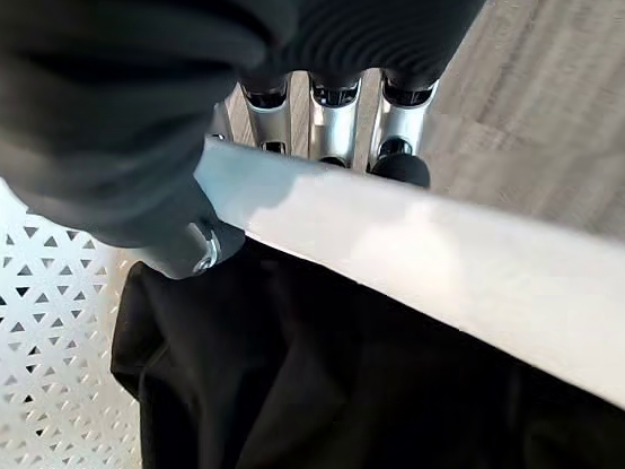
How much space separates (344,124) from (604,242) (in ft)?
0.257

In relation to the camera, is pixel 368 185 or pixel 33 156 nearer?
pixel 33 156

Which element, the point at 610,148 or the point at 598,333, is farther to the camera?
the point at 610,148

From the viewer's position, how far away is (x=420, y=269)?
7.9 centimetres

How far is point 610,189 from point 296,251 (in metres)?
0.650

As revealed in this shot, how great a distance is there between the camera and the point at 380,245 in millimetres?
82

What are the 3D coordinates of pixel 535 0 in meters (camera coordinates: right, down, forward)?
(0.343, -0.359, 0.587)

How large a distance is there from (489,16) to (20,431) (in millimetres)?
783

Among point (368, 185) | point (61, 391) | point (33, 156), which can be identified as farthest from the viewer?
point (61, 391)

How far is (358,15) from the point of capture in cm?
6.8

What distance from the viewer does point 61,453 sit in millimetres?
187

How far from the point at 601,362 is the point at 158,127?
0.089 metres

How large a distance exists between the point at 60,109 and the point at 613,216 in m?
0.703

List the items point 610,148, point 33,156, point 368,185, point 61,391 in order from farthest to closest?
point 610,148, point 61,391, point 368,185, point 33,156

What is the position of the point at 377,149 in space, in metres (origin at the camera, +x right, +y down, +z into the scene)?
(0.023, -0.030, 0.132)

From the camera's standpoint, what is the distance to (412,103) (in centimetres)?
11.2

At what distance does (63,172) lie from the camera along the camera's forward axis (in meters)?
0.064

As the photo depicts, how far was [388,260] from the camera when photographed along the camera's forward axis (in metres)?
0.082

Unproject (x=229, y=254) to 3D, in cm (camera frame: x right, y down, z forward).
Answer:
(-2.5, 0.6, 10.8)

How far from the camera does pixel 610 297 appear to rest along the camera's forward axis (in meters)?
0.062

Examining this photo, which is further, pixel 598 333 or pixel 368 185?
pixel 368 185

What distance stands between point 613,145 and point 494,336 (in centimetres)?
64.8

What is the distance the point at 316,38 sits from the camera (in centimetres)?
7.5
